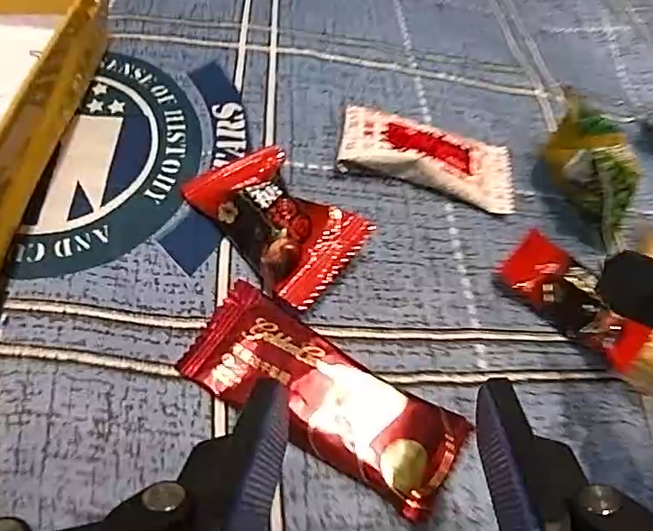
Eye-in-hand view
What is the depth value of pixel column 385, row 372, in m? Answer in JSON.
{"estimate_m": 0.165}
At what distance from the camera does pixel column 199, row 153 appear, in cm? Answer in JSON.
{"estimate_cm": 19.6}
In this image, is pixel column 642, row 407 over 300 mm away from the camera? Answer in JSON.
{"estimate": false}
